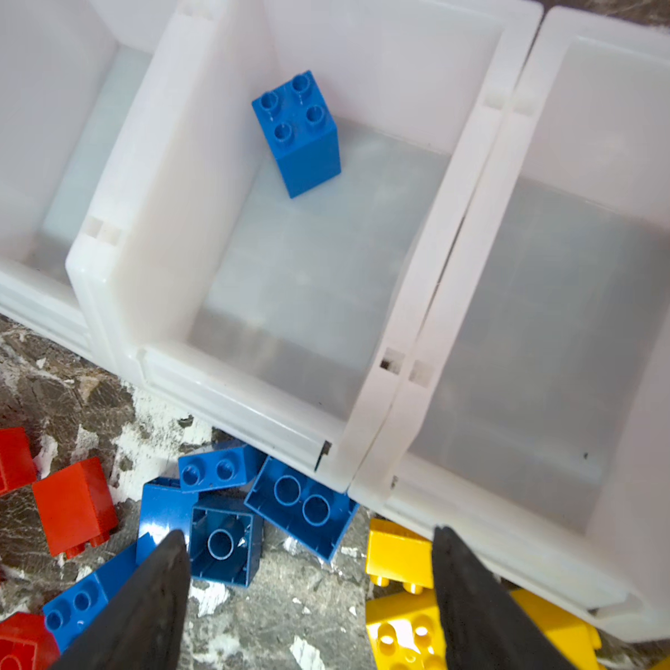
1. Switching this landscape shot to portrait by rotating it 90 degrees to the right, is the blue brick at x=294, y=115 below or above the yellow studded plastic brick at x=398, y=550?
above
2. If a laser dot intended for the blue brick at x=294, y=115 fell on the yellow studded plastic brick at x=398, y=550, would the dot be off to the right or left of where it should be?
right
